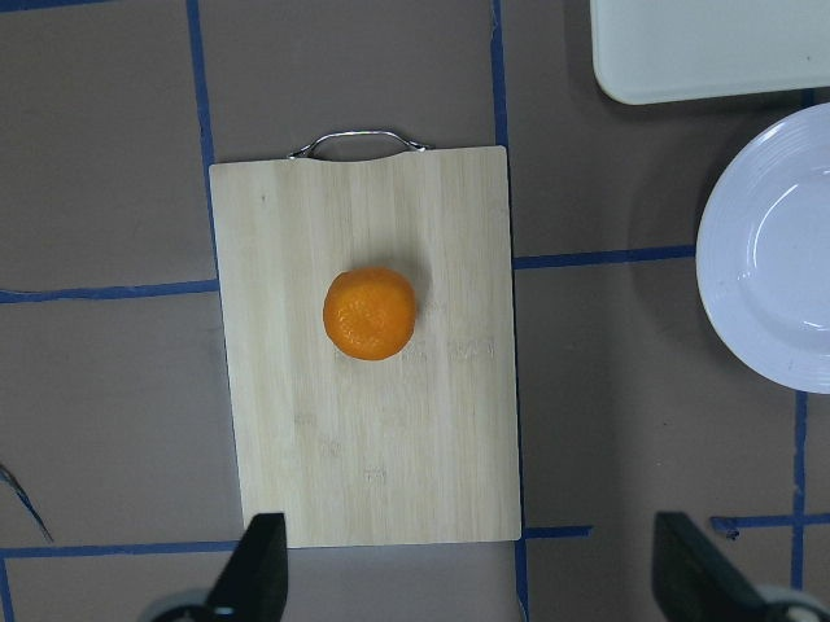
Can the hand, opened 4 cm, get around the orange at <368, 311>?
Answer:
no
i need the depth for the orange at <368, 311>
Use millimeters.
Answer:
431
